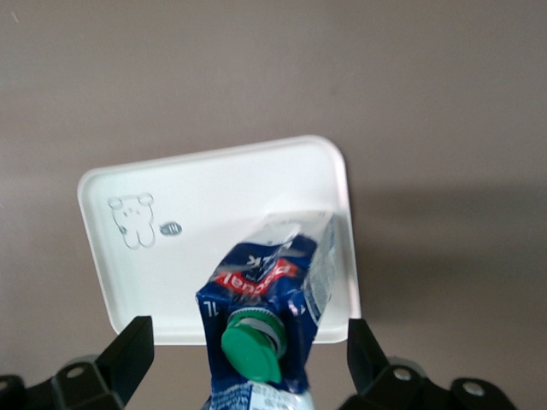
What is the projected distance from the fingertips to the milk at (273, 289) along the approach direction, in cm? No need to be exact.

Something like 2 centimeters.

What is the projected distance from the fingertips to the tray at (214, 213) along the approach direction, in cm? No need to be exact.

Something like 20 centimeters.

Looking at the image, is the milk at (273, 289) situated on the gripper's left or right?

Confirmed: right.

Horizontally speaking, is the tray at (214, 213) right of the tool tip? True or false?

False.

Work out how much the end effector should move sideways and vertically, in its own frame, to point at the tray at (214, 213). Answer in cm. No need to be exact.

It's 5 centimeters left and 3 centimeters up.

